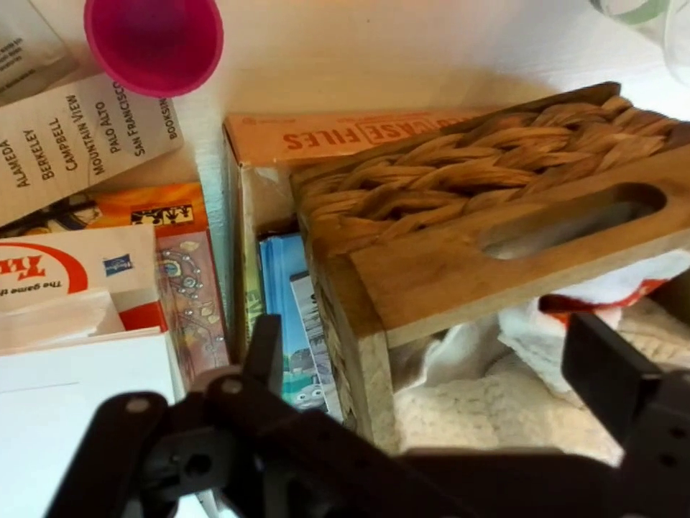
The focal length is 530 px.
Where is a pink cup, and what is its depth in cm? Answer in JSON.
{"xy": [152, 44], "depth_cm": 26.2}
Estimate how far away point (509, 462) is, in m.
0.095
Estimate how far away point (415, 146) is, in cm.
26.3
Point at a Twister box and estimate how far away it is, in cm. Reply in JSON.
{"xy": [8, 270], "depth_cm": 23.4}
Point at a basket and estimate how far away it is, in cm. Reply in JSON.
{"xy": [439, 281], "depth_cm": 18.7}
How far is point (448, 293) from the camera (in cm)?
18.2
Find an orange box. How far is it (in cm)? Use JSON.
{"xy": [352, 134], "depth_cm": 29.0}
